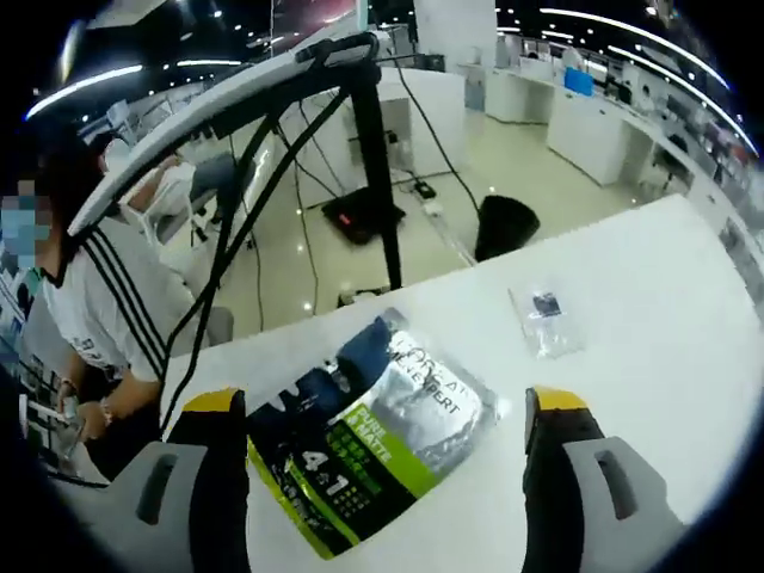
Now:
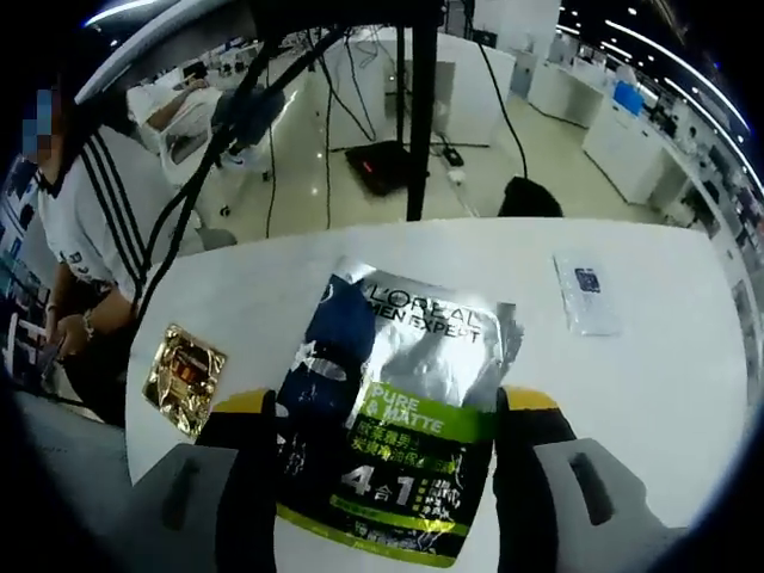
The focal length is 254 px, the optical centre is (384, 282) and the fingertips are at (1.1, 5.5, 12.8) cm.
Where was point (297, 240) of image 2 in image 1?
[287, 330]
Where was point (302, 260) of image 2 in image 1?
[294, 349]
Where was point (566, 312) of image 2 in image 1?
[526, 342]
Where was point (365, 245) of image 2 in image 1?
[343, 329]
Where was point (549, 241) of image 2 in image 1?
[504, 279]
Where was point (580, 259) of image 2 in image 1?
[537, 287]
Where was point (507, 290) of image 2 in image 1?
[468, 339]
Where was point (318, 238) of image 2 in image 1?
[304, 326]
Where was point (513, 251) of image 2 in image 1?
[471, 301]
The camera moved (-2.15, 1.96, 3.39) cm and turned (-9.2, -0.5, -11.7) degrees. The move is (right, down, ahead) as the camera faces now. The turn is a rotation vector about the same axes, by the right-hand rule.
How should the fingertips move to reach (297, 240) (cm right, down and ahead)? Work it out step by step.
Same point in image 1: (287, 330)
Lens distortion: too large to triangulate
Depth by eye ≈ 16.4 cm
Right of the camera ≈ -5.9 cm
Down from the camera ≈ -2.8 cm
From the fingertips = (right, down, depth) - fingertips = (-5.9, -2.8, 16.4) - (1.1, 5.5, 12.8) = (-7.0, -8.3, 3.6) cm
Between the fingers? no
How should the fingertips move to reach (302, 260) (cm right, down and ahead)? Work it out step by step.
Same point in image 1: (294, 349)
Lens distortion: too large to triangulate
Depth by eye ≈ 15.5 cm
Right of the camera ≈ -5.2 cm
Down from the camera ≈ -1.3 cm
From the fingertips = (right, down, depth) - fingertips = (-5.2, -1.3, 15.5) - (1.1, 5.5, 12.8) = (-6.3, -6.8, 2.7) cm
Between the fingers? no
